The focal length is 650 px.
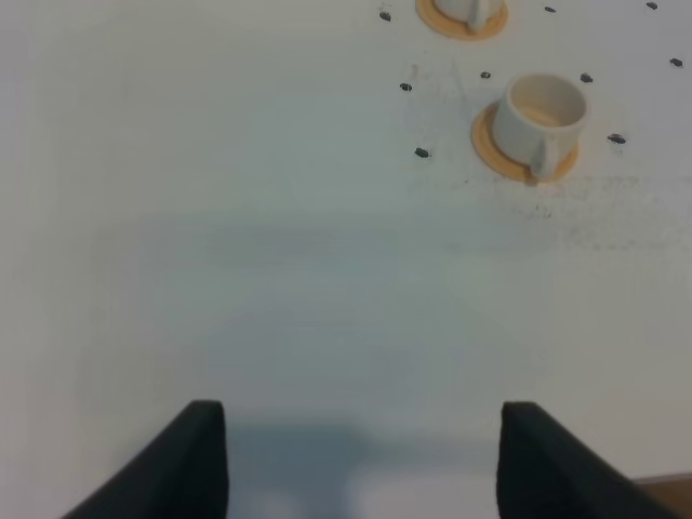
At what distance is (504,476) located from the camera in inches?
4.13

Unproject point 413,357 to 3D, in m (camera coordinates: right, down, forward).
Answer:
(0.034, 0.052, 0.365)

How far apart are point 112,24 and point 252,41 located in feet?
0.339

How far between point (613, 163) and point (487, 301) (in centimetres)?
15.2

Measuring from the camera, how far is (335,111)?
0.462 m

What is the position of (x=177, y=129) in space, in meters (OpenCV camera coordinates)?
(-0.116, -0.090, 0.441)

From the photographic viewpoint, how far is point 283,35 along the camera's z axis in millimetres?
501

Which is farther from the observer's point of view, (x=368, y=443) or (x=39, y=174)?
(x=39, y=174)

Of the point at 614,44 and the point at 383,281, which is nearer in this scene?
the point at 383,281

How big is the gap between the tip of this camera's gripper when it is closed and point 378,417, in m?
0.226

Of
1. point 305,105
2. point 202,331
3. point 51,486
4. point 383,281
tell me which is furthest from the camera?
point 305,105

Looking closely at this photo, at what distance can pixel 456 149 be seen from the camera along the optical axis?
45.2 centimetres

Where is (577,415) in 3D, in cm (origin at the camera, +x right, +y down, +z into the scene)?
(12.1, 8.1, 35.4)

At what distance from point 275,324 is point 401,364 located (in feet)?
0.243

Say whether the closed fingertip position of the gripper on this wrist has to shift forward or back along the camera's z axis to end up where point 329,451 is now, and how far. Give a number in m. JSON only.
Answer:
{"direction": "forward", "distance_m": 0.208}

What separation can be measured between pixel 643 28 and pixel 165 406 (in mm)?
473

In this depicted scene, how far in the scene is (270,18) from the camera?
0.510m

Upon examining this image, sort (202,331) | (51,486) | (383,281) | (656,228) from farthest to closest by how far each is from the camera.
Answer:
(656,228), (383,281), (202,331), (51,486)

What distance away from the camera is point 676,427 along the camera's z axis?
355 millimetres

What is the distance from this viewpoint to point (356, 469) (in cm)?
32.8

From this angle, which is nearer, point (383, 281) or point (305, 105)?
point (383, 281)

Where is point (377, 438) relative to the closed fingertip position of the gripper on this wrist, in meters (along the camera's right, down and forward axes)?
(0.010, 0.060, 0.214)

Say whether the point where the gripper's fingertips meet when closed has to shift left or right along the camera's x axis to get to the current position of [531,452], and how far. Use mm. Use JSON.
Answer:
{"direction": "right", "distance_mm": 25}

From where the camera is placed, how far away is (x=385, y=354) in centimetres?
36.4

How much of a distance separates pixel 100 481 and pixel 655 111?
0.442m

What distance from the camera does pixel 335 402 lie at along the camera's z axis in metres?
0.346

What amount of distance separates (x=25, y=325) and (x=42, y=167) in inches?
4.41
